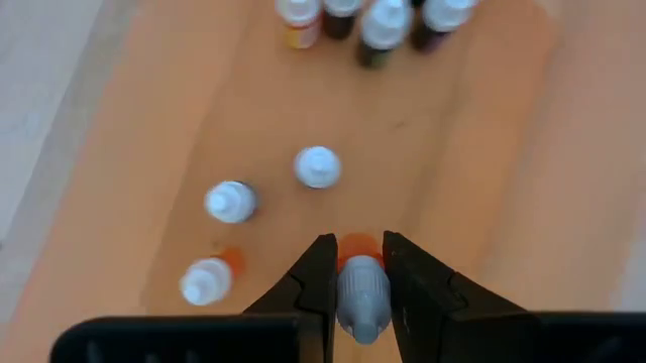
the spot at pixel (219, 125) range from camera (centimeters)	17.2
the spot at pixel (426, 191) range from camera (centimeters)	17.7
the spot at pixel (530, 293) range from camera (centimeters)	17.9
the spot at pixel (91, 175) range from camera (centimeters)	16.7
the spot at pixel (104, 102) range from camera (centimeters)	16.8
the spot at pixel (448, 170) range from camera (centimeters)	17.8
